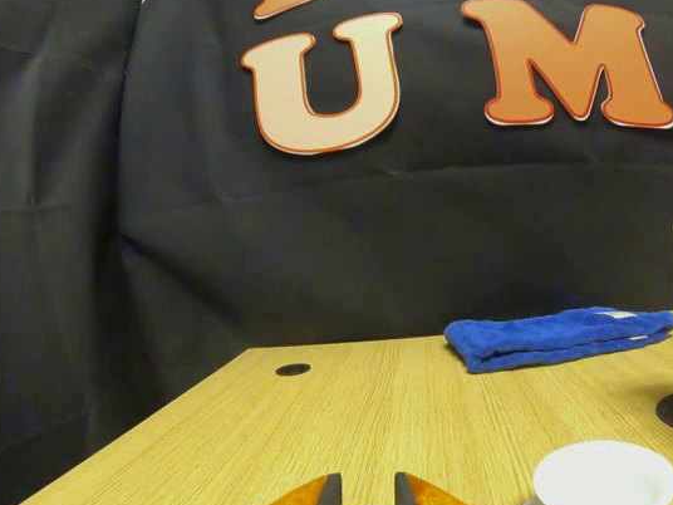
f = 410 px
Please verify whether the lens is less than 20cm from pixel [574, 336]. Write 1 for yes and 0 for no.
0
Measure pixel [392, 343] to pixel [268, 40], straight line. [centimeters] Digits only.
74.1
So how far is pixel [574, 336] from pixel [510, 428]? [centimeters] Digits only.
24.2
